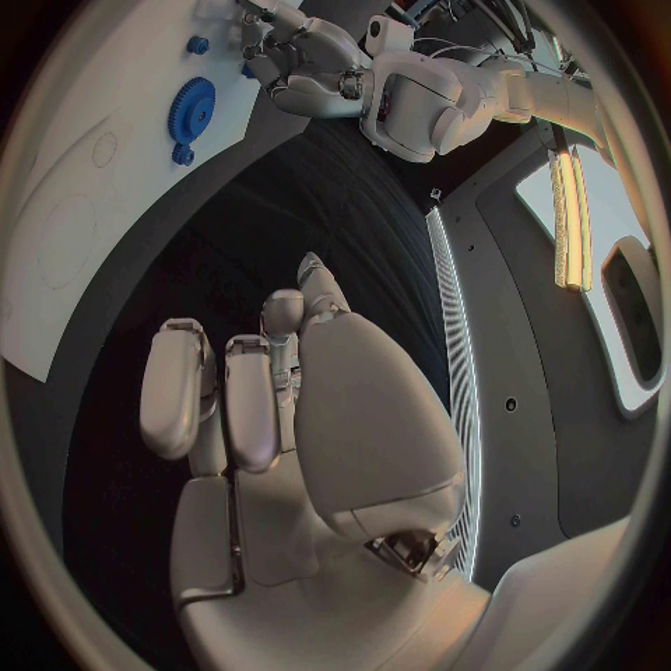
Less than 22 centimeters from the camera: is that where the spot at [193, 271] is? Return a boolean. false
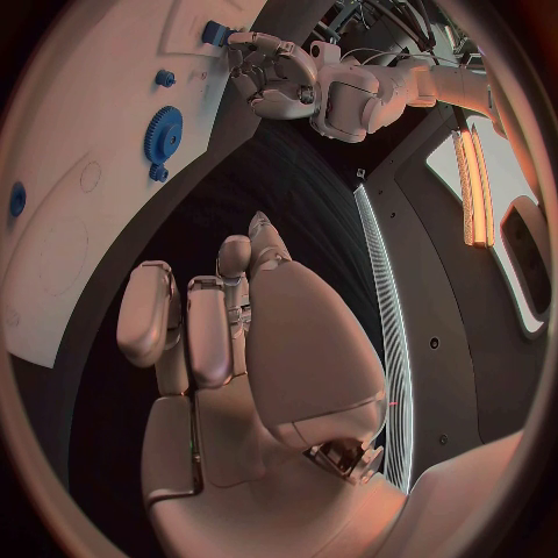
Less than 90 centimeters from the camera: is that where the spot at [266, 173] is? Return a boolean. false
